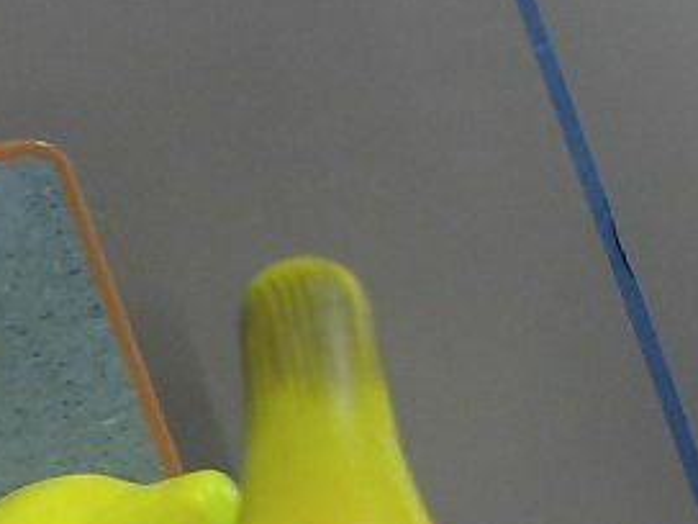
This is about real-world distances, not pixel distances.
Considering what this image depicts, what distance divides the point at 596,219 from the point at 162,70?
176 mm

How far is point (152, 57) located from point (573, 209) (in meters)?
0.169

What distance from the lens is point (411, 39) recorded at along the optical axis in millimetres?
412

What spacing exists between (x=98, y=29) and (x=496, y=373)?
6.68 inches

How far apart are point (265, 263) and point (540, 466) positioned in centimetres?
11.8

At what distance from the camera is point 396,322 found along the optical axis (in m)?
0.379

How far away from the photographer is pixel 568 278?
42.7cm

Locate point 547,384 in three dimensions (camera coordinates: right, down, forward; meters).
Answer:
(0.067, 0.041, 0.410)

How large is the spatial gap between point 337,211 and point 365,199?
12 millimetres

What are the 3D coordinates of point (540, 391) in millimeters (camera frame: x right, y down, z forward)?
(64, 43, 407)

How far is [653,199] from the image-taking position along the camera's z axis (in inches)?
18.21

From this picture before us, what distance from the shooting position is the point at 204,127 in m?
0.355

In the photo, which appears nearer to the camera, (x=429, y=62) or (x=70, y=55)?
(x=70, y=55)

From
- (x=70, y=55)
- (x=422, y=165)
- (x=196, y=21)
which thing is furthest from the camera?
(x=422, y=165)

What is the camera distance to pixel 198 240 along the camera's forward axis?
0.346 meters

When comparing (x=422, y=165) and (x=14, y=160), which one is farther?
(x=422, y=165)

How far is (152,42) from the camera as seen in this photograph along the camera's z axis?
352 millimetres

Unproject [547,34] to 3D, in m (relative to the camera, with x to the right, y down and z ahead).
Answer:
(0.074, -0.085, 0.451)

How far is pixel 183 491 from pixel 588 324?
0.718 ft

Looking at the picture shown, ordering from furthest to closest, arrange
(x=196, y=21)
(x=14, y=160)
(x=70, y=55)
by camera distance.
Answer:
(x=196, y=21) → (x=70, y=55) → (x=14, y=160)

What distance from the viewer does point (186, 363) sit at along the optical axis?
0.333 m

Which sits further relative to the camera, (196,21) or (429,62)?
(429,62)

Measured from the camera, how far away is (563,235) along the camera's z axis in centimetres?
43.1
